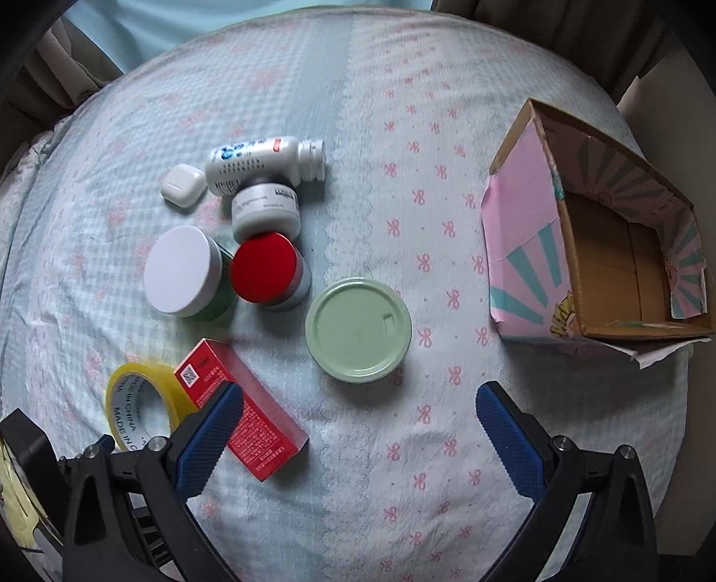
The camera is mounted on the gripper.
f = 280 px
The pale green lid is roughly 6.9 centimeters across.
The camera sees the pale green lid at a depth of 17.7 centimeters.
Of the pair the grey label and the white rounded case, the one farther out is the white rounded case.
